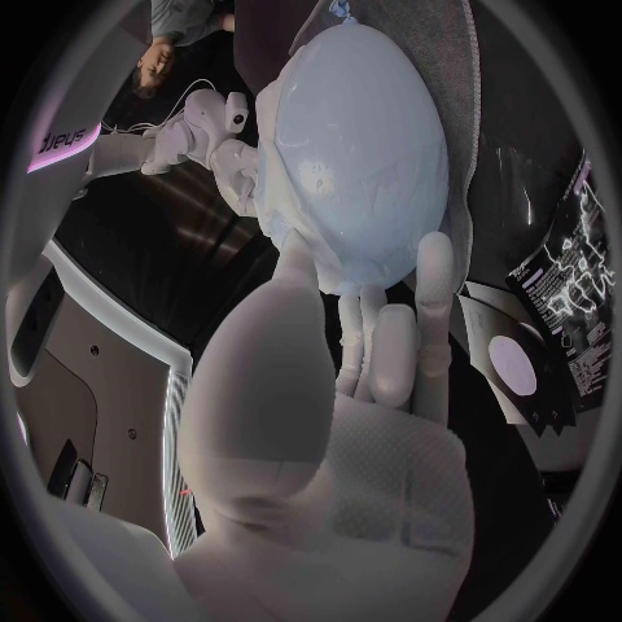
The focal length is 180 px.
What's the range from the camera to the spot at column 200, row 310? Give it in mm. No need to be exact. About 1229 mm
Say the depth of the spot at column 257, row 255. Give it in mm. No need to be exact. About 1198 mm
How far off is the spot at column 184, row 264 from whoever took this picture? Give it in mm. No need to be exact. About 973 mm
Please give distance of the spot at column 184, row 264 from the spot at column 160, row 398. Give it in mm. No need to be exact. About 834 mm
